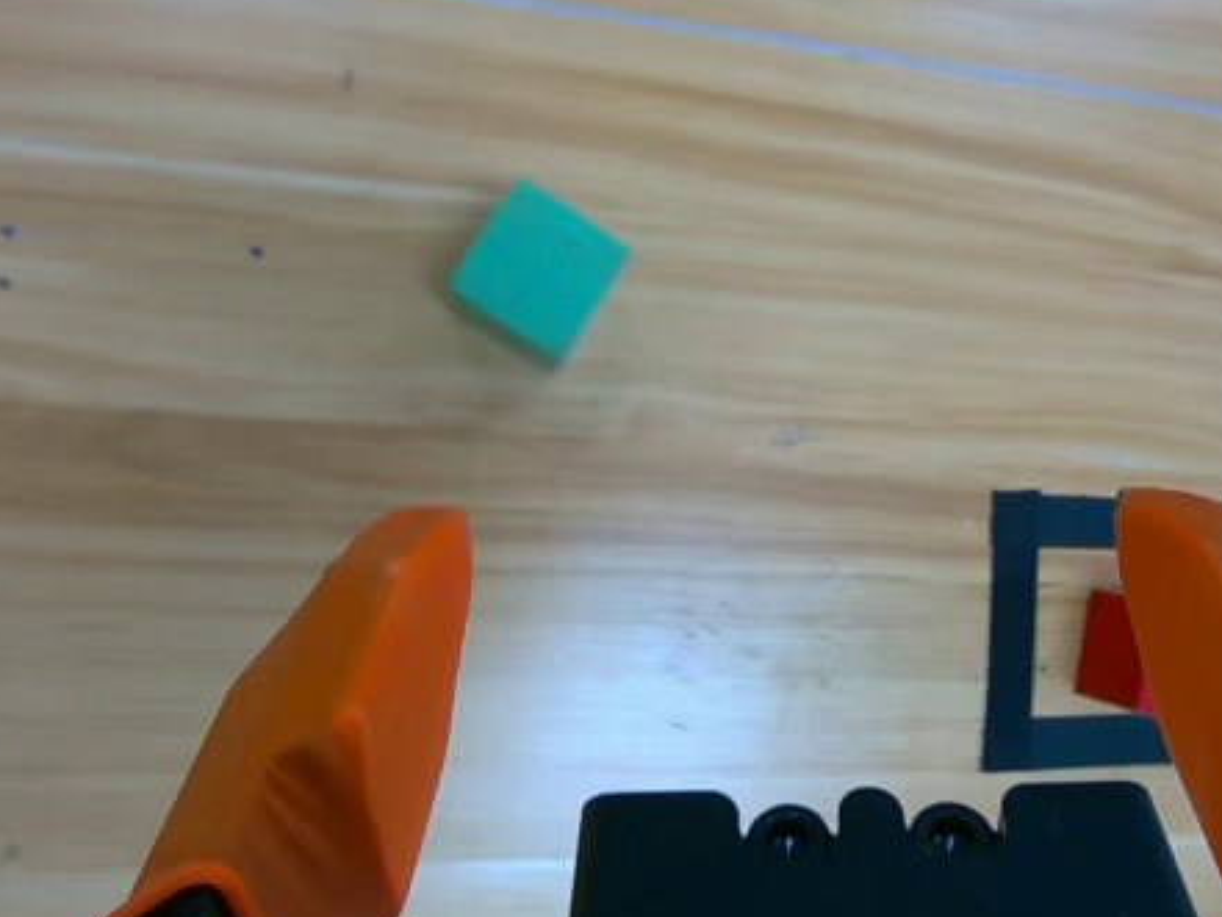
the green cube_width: 4.0 cm
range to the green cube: 32.2 cm
